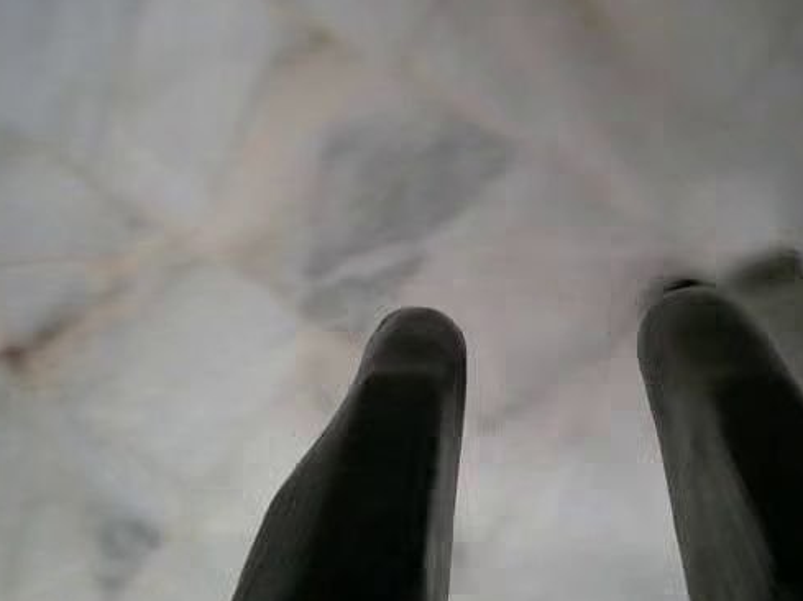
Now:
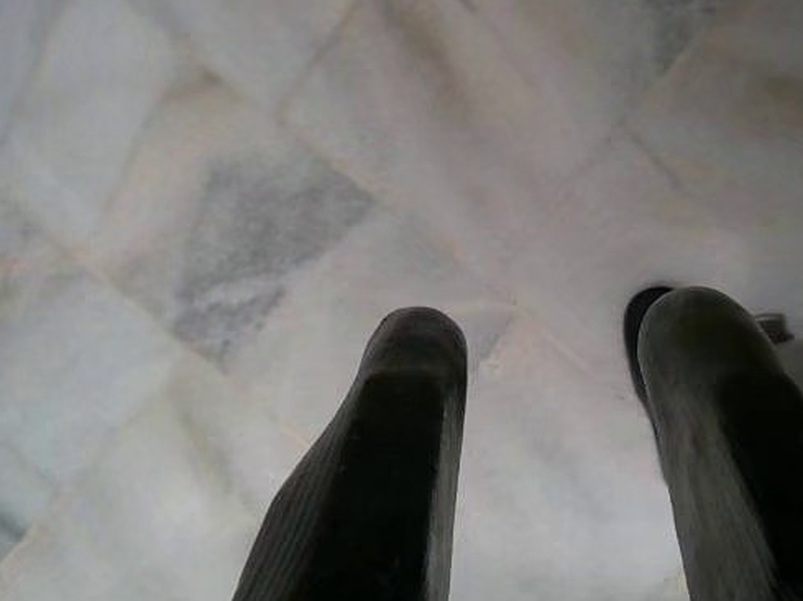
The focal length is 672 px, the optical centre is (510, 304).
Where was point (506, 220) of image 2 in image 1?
[665, 155]
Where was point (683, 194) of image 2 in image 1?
out of view
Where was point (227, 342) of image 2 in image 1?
[363, 317]
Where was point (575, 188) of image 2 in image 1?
[738, 112]
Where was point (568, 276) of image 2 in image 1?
[739, 209]
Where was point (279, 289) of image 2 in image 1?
[417, 255]
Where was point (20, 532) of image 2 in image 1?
[156, 539]
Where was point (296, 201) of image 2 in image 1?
[428, 158]
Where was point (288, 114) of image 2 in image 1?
[408, 66]
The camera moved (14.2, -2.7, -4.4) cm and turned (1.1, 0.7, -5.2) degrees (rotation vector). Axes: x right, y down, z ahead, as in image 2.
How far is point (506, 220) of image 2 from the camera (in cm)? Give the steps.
Match in image 1: (665, 155)
Lens distortion: small
Without the rotation = (665, 155) rotated by (-1.1, -0.7, 5.2) degrees = (668, 183)
Shift in x = 668 - 506 = 162 px
Pixels from centre = 668 - 510 = 158 px
Depth = (focal length * move right - pixels from centre * move ahead) / shift = (672 * 14.2 - 158 * (-4.4)) / 162 = (9542.4 - (-695.2)) / 162 = 10237.6 / 162 = 63.2 cm
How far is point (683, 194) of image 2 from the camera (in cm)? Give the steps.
Match in image 1: out of view, so can't triangulate
Depth: about 60.6 cm
